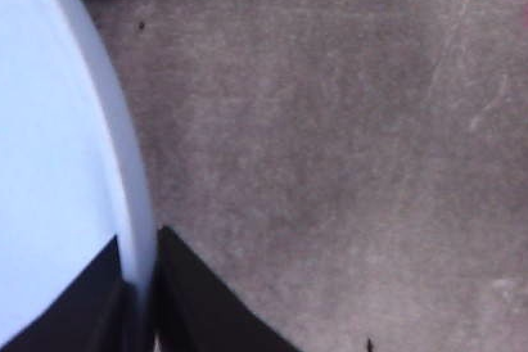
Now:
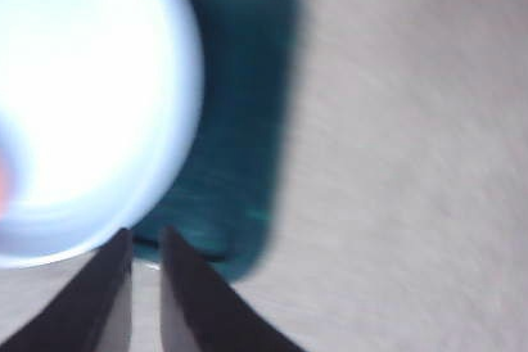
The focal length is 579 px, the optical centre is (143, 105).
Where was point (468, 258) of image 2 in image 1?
out of view
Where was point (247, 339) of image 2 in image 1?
on the gripper
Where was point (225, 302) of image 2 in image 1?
on the gripper
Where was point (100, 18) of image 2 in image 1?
out of view
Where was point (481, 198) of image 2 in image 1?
out of view
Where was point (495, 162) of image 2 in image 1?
out of view
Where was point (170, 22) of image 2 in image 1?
out of view
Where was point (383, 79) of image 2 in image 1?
out of view
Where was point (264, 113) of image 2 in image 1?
out of view
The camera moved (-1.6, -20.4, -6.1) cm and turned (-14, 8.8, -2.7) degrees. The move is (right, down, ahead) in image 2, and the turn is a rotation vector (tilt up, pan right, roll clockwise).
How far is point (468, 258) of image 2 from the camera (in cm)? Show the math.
Match in image 1: out of view, so can't triangulate
Estimated depth: about 27.3 cm
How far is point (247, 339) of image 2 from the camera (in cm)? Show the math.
Match in image 1: it moves with the camera, so can't triangulate
Estimated depth: about 7.8 cm
